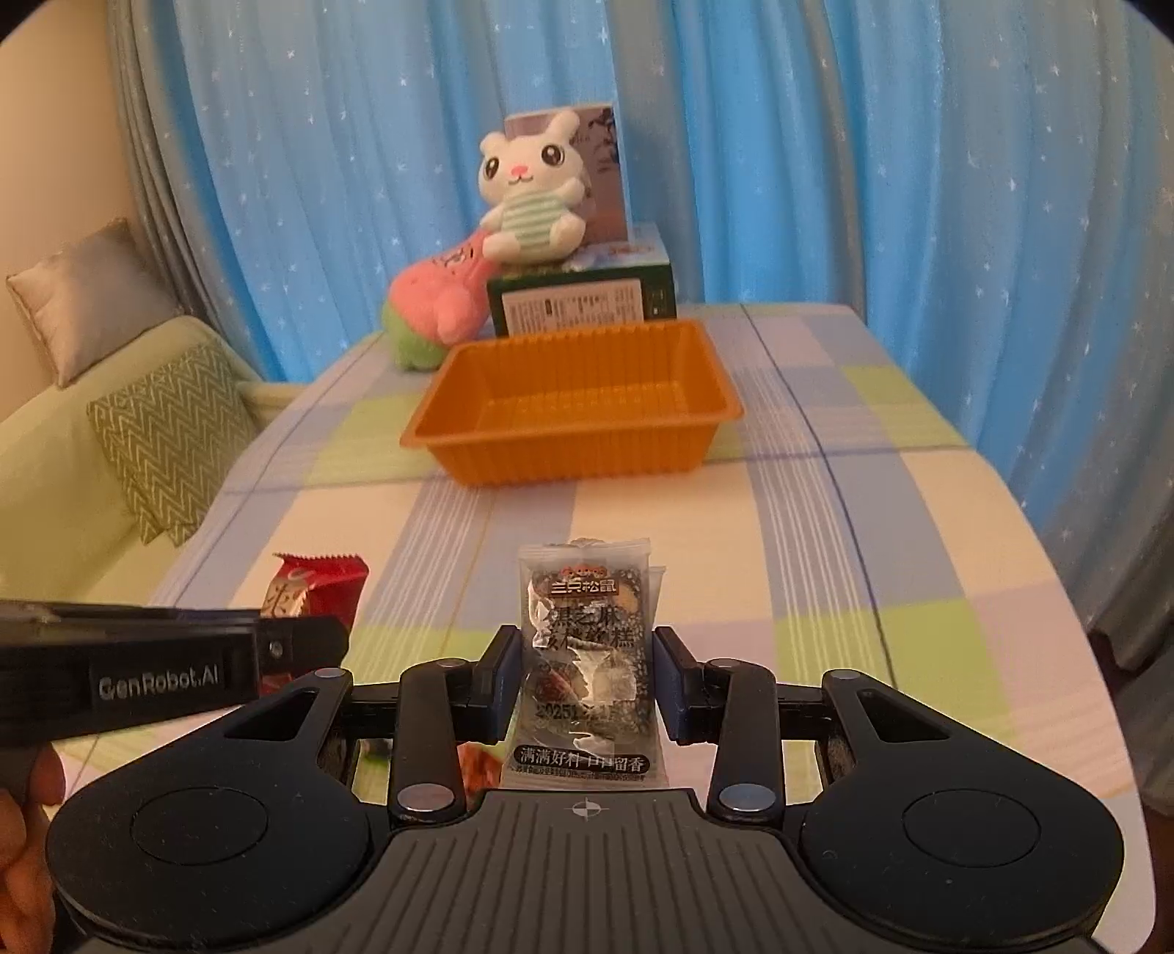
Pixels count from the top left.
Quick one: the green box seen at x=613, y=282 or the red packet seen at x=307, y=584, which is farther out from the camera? green box
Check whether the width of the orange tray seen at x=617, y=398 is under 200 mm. No
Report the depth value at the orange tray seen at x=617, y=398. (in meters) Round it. 0.58
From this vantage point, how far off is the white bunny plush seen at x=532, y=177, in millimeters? 524
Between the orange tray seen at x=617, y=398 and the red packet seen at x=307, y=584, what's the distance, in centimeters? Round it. 44
